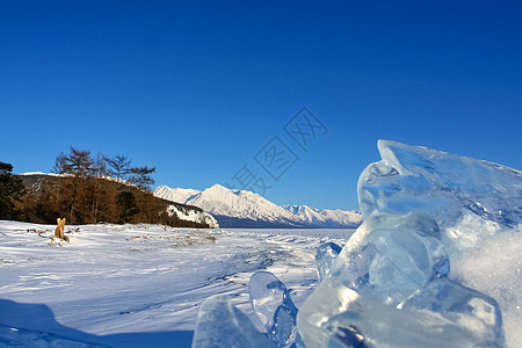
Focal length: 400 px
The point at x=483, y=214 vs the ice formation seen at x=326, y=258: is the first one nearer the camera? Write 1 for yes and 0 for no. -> 1
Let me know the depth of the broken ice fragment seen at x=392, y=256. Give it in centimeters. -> Approx. 93.3cm
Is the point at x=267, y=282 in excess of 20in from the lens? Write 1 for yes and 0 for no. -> 1
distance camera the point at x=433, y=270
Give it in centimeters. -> Approx. 90.6cm
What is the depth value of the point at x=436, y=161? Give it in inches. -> Approx. 44.4in
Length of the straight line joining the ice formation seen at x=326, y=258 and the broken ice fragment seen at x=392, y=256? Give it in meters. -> Approx. 0.389m
